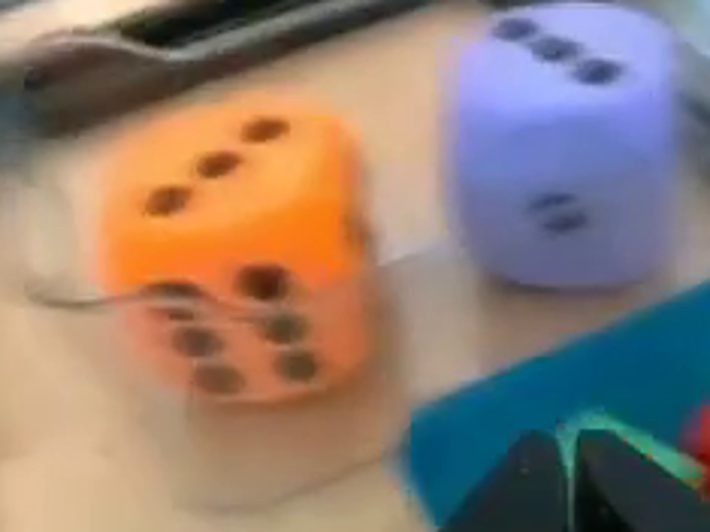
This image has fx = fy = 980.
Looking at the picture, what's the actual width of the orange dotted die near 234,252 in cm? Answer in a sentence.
My estimate is 8.2 centimetres.
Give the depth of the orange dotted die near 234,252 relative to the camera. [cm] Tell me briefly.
Maybe 29.7 centimetres.
